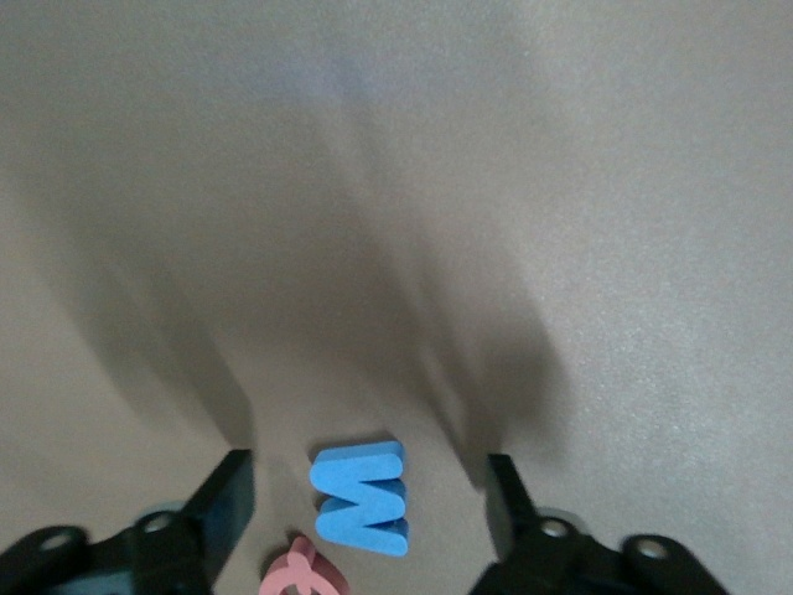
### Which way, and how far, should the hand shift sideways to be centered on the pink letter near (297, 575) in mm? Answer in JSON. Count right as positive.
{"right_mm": -25}

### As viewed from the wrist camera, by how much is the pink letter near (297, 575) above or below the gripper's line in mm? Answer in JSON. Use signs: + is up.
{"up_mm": -33}

